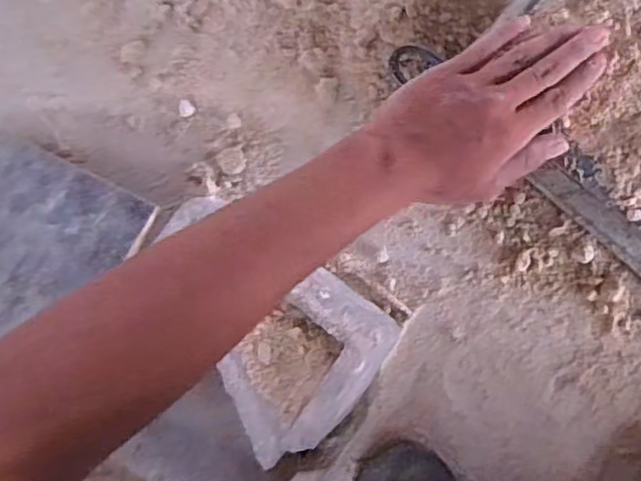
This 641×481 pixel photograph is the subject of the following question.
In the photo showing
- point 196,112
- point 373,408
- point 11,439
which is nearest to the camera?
point 11,439

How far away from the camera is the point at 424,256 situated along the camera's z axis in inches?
21.07

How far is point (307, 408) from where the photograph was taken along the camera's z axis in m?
0.461

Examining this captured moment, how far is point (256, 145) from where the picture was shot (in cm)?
58.5

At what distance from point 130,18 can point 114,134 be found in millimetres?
117

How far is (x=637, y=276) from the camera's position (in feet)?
1.553

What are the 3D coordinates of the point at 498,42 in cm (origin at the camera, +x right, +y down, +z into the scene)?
(11.7, -13.0, 38.2)

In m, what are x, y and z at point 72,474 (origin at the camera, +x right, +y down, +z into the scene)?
(-0.089, 0.085, 0.251)

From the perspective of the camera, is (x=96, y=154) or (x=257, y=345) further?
(x=96, y=154)

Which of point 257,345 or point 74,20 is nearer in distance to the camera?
point 257,345

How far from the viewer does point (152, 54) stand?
614mm

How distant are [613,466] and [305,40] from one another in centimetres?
45.4

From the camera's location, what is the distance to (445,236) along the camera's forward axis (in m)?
0.531

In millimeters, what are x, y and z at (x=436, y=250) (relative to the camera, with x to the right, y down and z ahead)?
(104, 7, 533)

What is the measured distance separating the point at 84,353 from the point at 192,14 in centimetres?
43.2

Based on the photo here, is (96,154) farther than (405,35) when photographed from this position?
Yes

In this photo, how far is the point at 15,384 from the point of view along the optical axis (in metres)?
0.251

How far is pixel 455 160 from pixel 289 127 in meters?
0.242

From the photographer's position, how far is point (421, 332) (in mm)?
533

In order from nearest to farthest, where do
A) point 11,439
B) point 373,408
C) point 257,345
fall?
point 11,439
point 257,345
point 373,408

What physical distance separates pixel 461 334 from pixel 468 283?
0.044 metres

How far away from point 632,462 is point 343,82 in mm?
408

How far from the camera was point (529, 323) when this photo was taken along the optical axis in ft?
1.669
